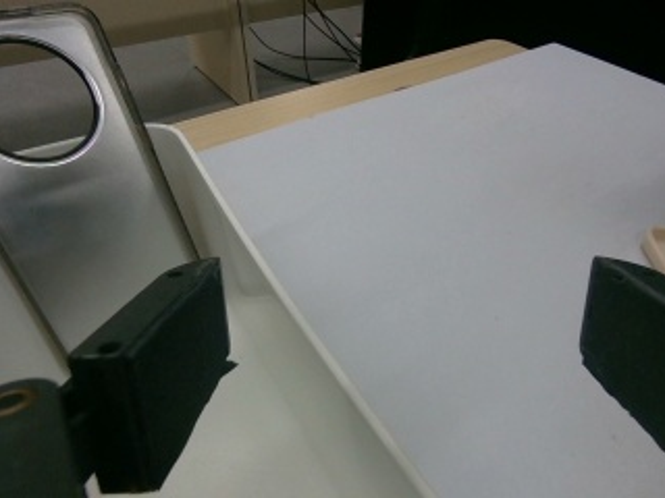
<question>How far off is pixel (109, 413) from whoever took this picture, in cm? Digits only.</question>
<answer>6.8</answer>
<question>In this picture, how far from the camera is the silver phone case near (63, 196), in cm? Digits only.</question>
<answer>22.1</answer>
<question>I'm checking: pixel (539, 38) further than 300 cm from the camera? True or false?</question>
<answer>false</answer>
<question>Work out how far pixel (364, 310) is from the camera's viewpoint. Use cm. Digits only.</question>
<answer>27.5</answer>
<question>How far is pixel (165, 341) to the silver phone case near (63, 196), in cm? Digits only.</question>
<answer>18.0</answer>
